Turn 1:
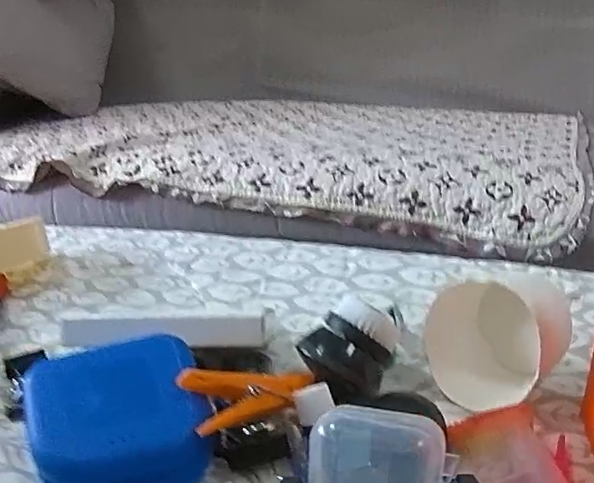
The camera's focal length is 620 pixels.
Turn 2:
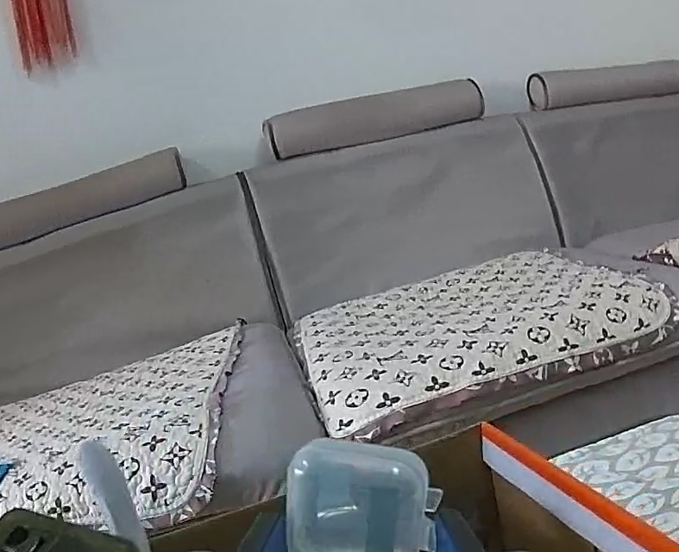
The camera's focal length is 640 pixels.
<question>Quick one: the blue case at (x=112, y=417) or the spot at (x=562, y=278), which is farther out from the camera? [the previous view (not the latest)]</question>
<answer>spot at (x=562, y=278)</answer>
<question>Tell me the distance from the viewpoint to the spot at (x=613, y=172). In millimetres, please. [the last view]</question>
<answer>1262</answer>
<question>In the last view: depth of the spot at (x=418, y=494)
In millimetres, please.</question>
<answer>98</answer>
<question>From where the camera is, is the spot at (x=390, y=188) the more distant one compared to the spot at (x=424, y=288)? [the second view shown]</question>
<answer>yes</answer>
